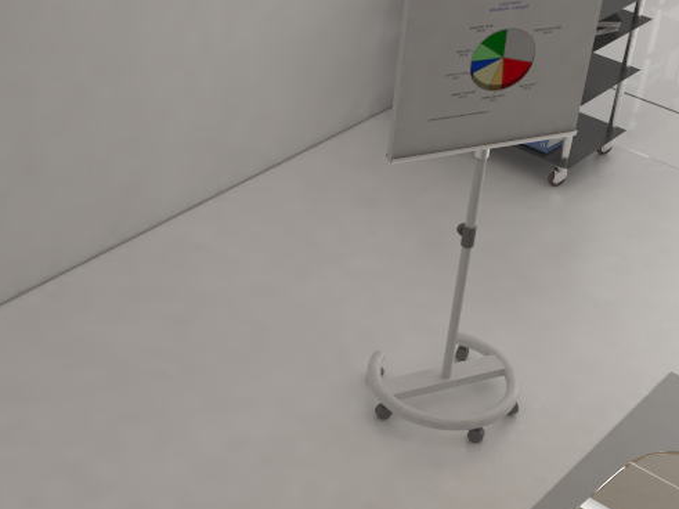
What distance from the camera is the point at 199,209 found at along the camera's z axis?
17.7 feet

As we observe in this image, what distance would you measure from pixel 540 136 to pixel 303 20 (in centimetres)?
189

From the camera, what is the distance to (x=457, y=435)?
4262mm

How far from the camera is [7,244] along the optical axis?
15.1ft

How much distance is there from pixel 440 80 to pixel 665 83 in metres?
2.61

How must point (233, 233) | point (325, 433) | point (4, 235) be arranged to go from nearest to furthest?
point (325, 433) → point (4, 235) → point (233, 233)

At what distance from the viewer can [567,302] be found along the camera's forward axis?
5.00m

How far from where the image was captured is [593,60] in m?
5.93

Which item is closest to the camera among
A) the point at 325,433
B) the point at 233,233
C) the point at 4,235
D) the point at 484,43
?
the point at 484,43

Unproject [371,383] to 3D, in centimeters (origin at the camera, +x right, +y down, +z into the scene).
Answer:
(11, 46, 431)

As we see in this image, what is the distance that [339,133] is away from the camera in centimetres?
608

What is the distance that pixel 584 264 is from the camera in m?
5.25

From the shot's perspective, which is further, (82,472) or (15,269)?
(15,269)

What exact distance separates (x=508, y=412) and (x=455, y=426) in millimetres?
222

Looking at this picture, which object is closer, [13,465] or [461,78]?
[461,78]

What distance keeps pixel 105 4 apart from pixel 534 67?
167cm

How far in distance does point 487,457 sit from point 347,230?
148 centimetres

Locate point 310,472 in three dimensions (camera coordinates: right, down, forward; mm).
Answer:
(-96, 724, 4048)

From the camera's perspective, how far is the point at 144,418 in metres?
4.21

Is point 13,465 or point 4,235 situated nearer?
point 13,465

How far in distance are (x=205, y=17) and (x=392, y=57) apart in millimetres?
1463

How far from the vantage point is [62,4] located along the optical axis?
4358mm

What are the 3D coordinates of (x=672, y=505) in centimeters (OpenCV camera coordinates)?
(82, 62, 300)
